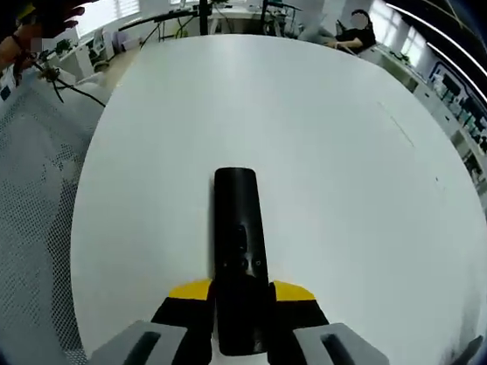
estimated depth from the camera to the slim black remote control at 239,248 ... 0.117 m
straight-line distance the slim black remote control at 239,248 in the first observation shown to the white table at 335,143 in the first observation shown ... 0.194 m
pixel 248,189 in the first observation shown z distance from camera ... 0.143 m
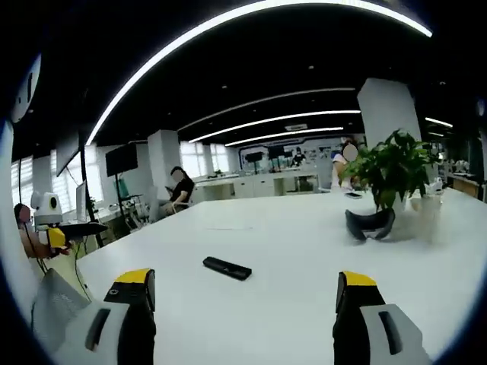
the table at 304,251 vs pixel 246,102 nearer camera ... the table at 304,251
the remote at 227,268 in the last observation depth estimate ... 0.375 m
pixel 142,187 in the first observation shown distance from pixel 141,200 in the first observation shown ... 0.014 m
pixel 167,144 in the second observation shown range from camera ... 3.130 m
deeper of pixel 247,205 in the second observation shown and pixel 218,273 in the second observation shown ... pixel 247,205 in the second observation shown
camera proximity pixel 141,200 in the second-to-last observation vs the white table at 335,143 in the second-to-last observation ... pixel 141,200 in the second-to-last observation
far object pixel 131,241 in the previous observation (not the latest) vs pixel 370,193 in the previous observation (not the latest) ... pixel 370,193 in the previous observation (not the latest)
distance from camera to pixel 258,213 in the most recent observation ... 0.846 m
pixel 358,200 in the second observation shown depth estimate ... 0.733 m
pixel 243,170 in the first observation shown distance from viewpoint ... 0.149 m
